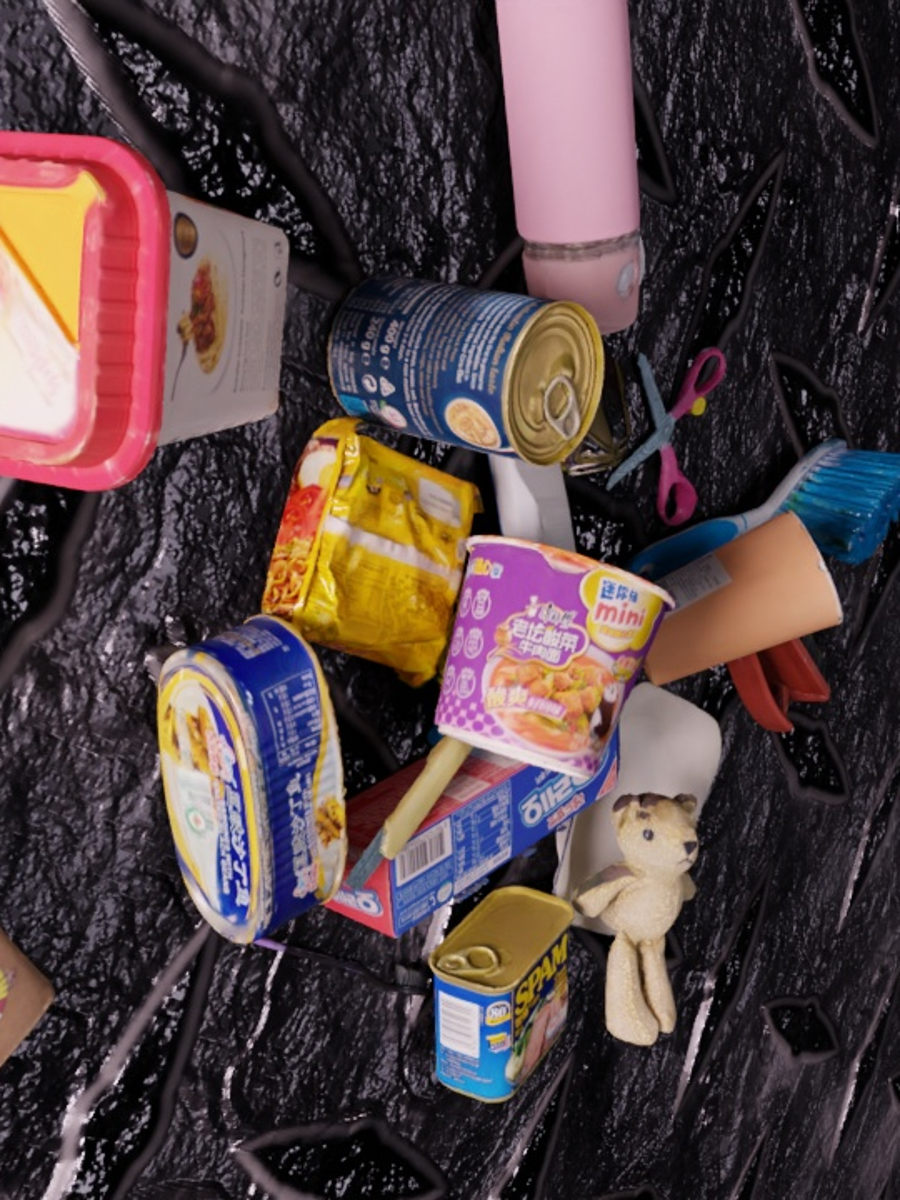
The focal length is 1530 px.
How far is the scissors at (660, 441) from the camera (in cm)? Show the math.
Edges: (709, 347), (669, 525)
Physical size across the view ~ 11.6 cm
Size in pixels = sqrt((709 - 669)**2 + (525 - 347)**2) = 182 px
Depth = focal length * physical size / size in pixels = 1530 * 11.6 / 182 = 97.5 cm
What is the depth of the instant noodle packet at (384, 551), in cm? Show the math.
Edges: (396, 450), (341, 652)
Physical size across the view ~ 10.3 cm
Size in pixels = sqrt((396 - 341)**2 + (652 - 450)**2) = 209 px
Depth = focal length * physical size / size in pixels = 1530 * 10.3 / 209 = 75.4 cm
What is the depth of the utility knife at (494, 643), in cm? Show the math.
Edges: (516, 544), (516, 757)
Physical size across the view ~ 12.4 cm
Size in pixels = 757 - 544 = 213 px
Depth = focal length * physical size / size in pixels = 1530 * 12.4 / 213 = 89.1 cm
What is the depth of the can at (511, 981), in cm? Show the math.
Edges: (506, 887), (489, 1102)
Physical size across the view ~ 12.8 cm
Size in pixels = sqrt((506 - 489)**2 + (1102 - 887)**2) = 216 px
Depth = focal length * physical size / size in pixels = 1530 * 12.8 / 216 = 90.7 cm
